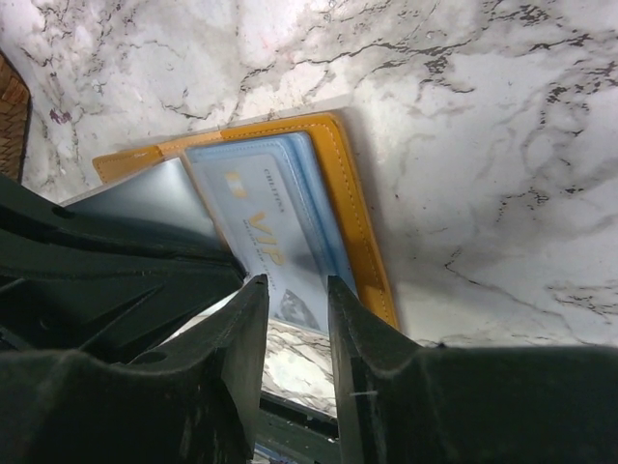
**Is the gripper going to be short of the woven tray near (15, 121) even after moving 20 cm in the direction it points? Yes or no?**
no

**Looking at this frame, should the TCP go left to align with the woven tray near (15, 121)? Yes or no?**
yes

